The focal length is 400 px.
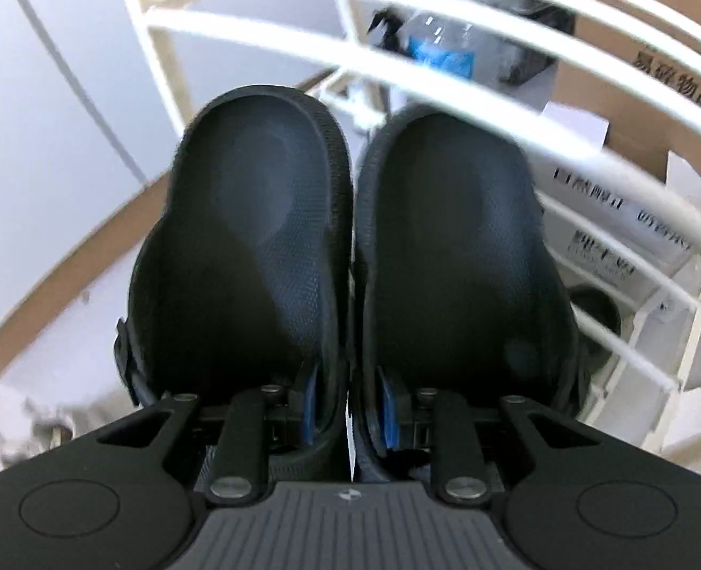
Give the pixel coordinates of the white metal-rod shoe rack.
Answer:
[409, 69]

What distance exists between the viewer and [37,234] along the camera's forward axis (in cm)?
42.5

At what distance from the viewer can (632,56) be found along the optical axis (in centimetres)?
30.8

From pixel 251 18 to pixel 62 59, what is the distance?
245 millimetres

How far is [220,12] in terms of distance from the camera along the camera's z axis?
387 mm

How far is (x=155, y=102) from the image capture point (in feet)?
1.393

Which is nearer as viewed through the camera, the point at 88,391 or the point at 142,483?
the point at 142,483

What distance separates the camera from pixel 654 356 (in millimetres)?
383

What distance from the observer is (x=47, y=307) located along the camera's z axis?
0.522 m

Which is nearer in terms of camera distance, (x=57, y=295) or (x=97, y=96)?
(x=97, y=96)

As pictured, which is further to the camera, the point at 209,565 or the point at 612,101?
the point at 612,101

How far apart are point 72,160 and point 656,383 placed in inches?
31.05

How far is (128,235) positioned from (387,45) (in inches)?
18.94

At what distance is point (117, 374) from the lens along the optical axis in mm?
497

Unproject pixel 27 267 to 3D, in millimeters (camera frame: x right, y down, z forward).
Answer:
(-477, -23, 443)

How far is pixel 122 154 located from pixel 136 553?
0.533 metres

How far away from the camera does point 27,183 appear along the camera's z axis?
36.8 cm

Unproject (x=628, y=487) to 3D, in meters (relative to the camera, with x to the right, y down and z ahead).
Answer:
(0.048, 0.035, 0.050)
